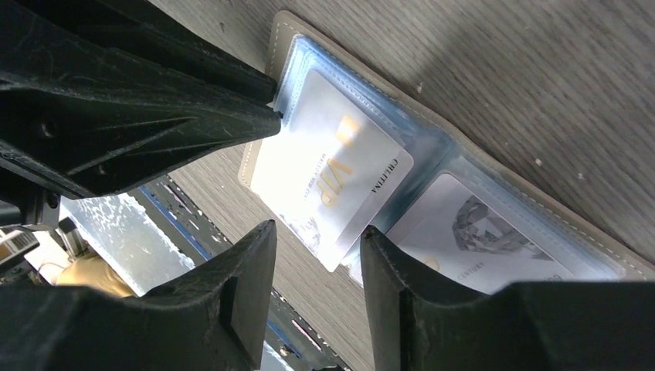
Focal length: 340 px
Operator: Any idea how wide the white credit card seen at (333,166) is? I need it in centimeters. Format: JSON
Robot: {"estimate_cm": 5.7}
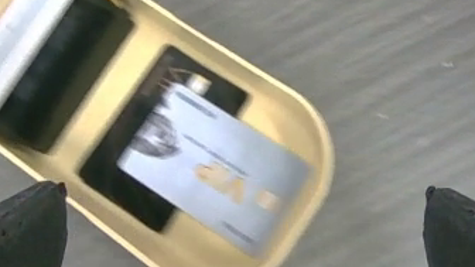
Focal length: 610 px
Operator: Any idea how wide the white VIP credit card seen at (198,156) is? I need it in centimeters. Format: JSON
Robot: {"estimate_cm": 5.4}
